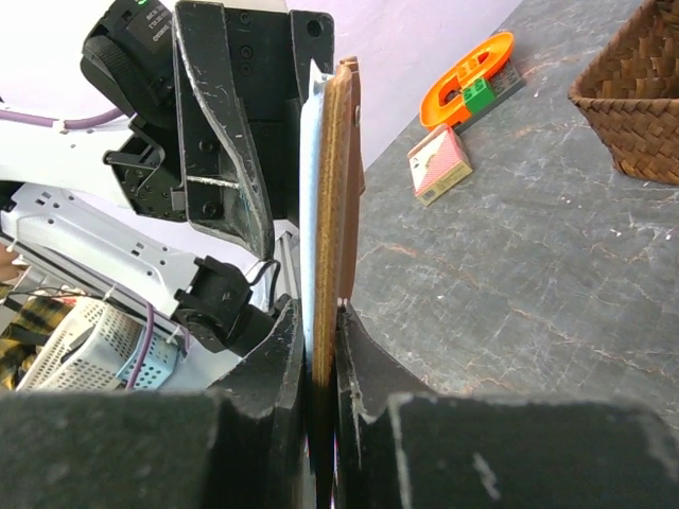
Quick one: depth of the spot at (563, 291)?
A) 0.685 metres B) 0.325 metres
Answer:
B)
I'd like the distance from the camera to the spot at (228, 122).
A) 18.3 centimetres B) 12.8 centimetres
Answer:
A)
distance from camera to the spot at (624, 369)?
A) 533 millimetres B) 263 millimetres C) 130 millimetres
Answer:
B)
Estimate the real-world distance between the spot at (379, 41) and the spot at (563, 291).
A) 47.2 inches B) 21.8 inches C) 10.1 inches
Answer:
B)
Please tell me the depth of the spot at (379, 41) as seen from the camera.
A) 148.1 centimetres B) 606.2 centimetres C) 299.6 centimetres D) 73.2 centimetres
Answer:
D)
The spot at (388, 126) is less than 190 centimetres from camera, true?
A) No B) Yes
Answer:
B)
